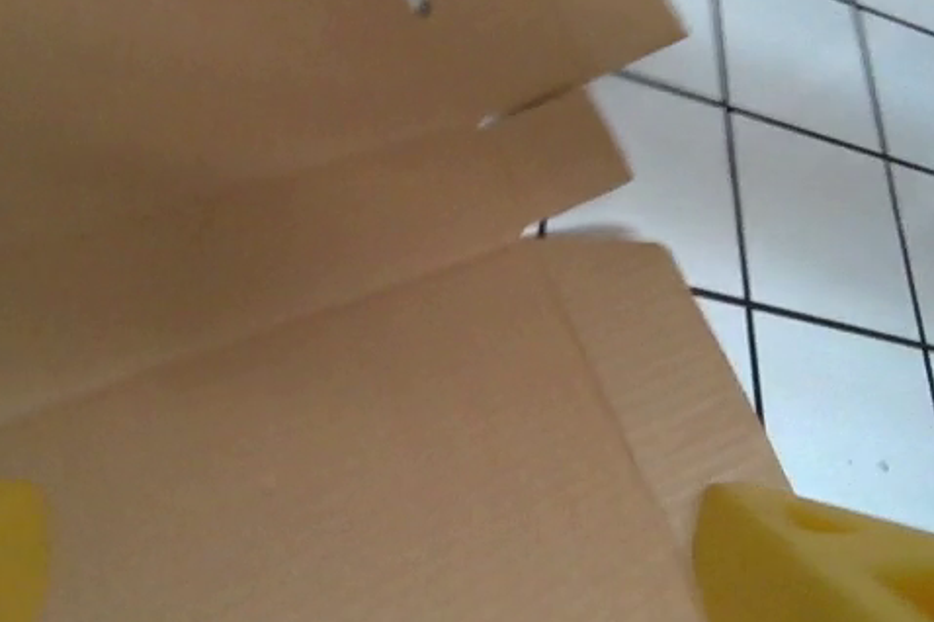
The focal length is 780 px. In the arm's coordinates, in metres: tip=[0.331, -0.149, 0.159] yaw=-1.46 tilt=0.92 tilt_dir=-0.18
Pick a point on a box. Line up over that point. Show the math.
Box: pixel (135, 212)
Spot straight below the gripper: (182, 549)
Error right in the picture ≈ -0.024 m
Error up in the picture ≈ 0.103 m
Picture right, in the arm's axes = (cos(yaw), sin(yaw)) = (cos(-1.46), sin(-1.46)) = (0.111, -0.994)
Picture up, in the arm's axes = (-sin(yaw), cos(yaw)) = (0.994, 0.111)
Move = error right · picture right + error up · picture up = -0.024 · (0.111, -0.994) + 0.103 · (0.994, 0.111) = (0.100, 0.035) m
New position = tip + move = (0.331, -0.149) + (0.100, 0.035) = (0.431, -0.114) m
Length of the move = √(0.100² + 0.035²) = 0.106 m
Lined up before the move (within 0.02 m)? 0.106 ≥ 0.02, so no
